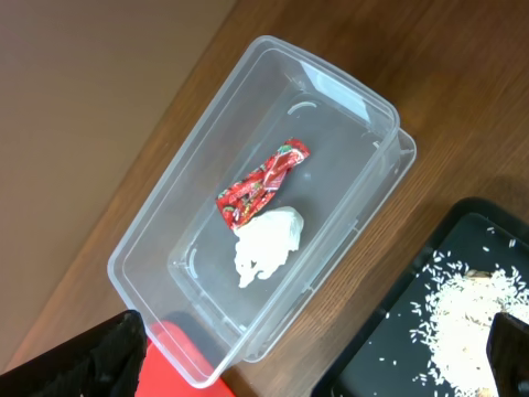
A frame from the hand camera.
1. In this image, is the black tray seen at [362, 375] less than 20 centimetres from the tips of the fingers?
No.
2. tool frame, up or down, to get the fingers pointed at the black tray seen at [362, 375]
Move down.
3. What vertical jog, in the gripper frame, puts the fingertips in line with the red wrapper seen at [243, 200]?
It's 0.114 metres down.
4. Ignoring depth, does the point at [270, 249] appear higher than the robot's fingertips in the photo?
Yes.
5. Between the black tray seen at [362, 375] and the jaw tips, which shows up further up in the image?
In the image, the jaw tips appear further up.
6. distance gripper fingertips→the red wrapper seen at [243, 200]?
Distance is 0.357 metres.
